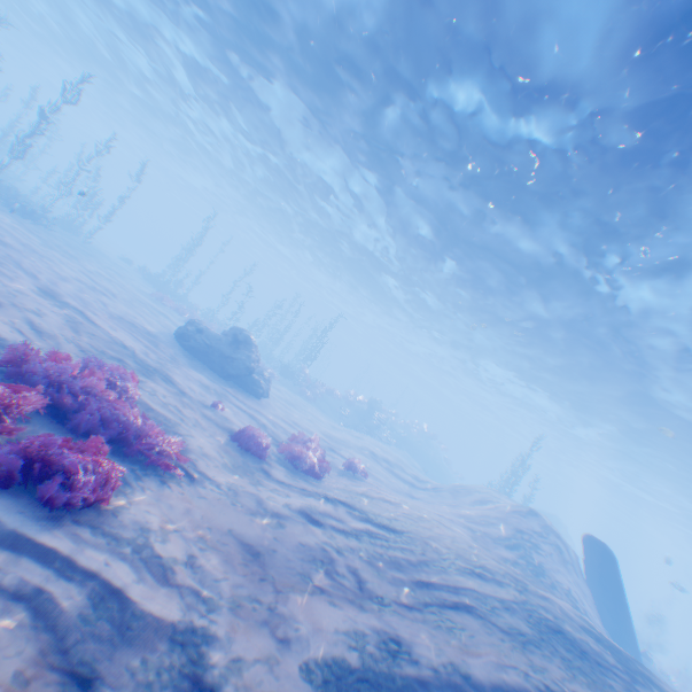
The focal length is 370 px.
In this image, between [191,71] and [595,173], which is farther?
[191,71]

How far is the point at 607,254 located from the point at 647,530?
69.9 meters

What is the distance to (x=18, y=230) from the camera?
15687mm

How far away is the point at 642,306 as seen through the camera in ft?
50.4

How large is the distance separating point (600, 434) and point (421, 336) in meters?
19.2

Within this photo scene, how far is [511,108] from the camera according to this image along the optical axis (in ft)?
36.7

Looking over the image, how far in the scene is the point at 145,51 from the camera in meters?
23.2

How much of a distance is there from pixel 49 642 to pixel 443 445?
42.3 metres

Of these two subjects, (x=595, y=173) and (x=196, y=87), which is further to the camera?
(x=196, y=87)

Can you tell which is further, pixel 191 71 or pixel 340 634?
pixel 191 71

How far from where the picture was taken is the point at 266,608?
446 centimetres

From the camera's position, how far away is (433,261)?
2378cm

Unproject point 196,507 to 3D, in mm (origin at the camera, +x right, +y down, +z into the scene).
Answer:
(-2343, 2531, 5759)

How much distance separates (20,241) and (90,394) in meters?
12.6

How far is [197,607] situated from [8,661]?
1748 mm

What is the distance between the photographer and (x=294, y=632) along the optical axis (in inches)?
169

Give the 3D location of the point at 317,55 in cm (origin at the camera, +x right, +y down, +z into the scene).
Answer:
(-114, -1144, 1424)

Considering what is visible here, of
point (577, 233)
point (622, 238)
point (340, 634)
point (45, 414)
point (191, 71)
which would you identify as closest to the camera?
point (340, 634)

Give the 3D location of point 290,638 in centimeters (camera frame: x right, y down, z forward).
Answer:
(-63, 330, 419)

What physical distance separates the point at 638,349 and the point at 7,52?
81534mm

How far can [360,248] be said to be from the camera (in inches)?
1186

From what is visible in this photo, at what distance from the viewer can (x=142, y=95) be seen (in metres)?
30.9

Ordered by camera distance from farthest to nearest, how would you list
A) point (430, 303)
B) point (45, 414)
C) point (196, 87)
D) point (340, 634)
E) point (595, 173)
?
point (430, 303), point (196, 87), point (595, 173), point (45, 414), point (340, 634)
